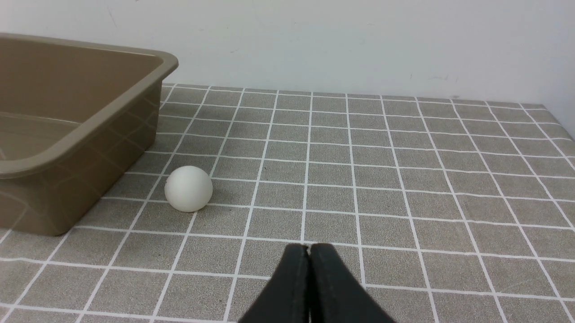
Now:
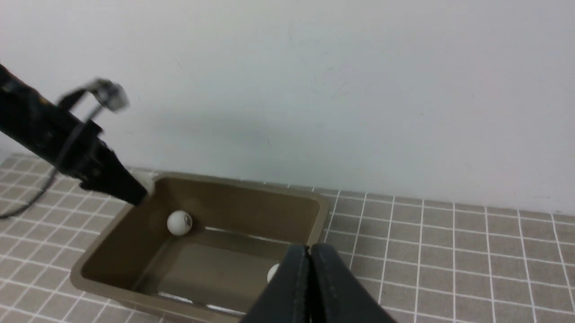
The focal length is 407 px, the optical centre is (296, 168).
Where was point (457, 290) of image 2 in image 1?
[355, 161]
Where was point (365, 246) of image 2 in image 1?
[242, 130]
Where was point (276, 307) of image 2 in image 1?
on the gripper
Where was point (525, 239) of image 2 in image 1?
[426, 118]
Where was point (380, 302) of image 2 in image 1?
[259, 178]
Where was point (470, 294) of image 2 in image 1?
[370, 164]
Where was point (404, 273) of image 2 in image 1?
[291, 151]
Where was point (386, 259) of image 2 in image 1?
[269, 140]
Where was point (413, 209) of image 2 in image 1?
[301, 98]
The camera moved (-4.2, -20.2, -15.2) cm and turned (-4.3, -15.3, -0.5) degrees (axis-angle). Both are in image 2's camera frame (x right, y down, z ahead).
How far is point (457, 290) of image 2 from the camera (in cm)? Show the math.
Same point in image 1: (355, 161)
Lens distortion: small
Corrected for the turn = (355, 161) rotated by (4.3, 15.3, 0.5) degrees = (474, 129)
Parallax in y = 129 - 290 = -161 px
Pixels from centre = 129 - 168 = -39 px
Depth = (focal length * move down - pixels from centre * move ahead) / parallax = (407 * (-20.2) - (-39) * (-15.2)) / (-161) = (-8221.4 - 592.8) / (-161) = -8814.2 / (-161) = 54.7 cm
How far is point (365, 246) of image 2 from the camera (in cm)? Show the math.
Same point in image 1: (242, 130)
Lens distortion: small
Corrected for the turn = (242, 130) rotated by (4.3, 15.3, 0.5) degrees = (352, 99)
Parallax in y = 99 - 246 = -147 px
Pixels from centre = 99 - 168 = -69 px
Depth = (focal length * move down - pixels from centre * move ahead) / parallax = (407 * (-20.2) - (-69) * (-15.2)) / (-147) = (-8221.4 - 1048.8) / (-147) = -9270.2 / (-147) = 63.1 cm
